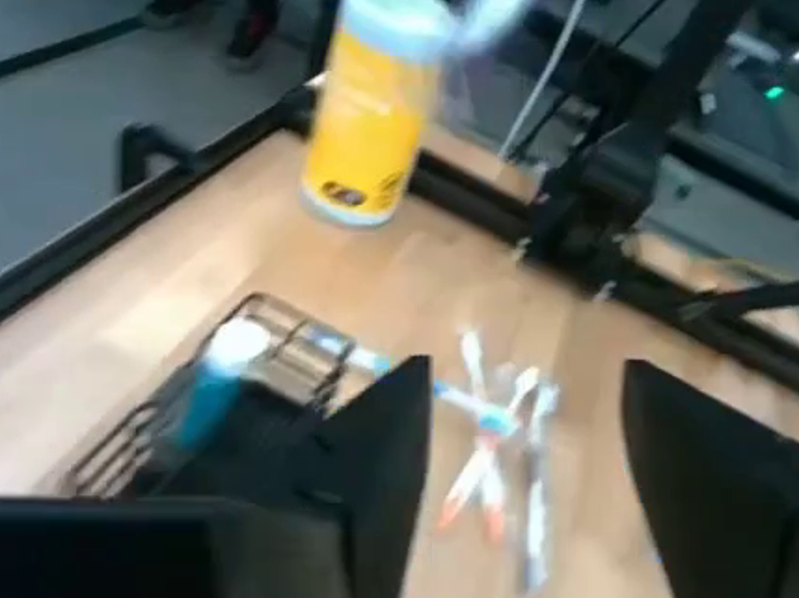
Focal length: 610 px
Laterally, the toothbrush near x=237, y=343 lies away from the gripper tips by 12.6 cm left.
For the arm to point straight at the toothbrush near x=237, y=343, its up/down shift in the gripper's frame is 7.7 cm down.
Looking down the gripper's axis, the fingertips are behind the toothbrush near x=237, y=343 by 17.2 cm.
